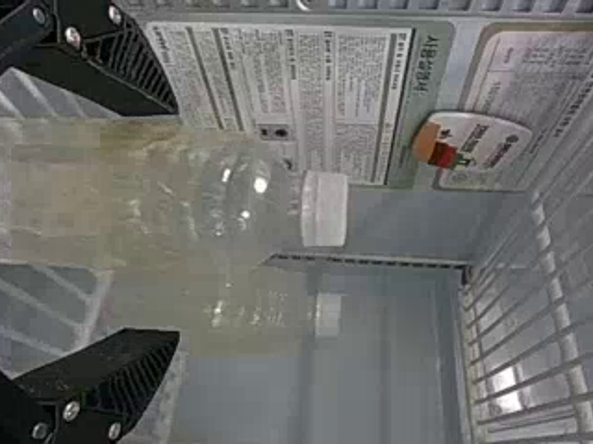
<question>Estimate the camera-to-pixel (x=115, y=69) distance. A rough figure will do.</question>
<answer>~143 mm.</answer>
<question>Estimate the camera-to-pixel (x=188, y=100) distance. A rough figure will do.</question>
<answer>~257 mm.</answer>
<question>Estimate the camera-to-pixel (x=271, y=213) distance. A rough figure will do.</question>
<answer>~165 mm.</answer>
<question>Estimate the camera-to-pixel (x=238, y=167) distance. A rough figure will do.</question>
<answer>~160 mm.</answer>
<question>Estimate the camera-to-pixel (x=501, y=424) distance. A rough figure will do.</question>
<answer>~302 mm.</answer>
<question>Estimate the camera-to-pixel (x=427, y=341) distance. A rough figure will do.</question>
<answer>~401 mm.</answer>
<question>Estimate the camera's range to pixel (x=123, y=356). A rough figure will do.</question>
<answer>~146 mm.</answer>
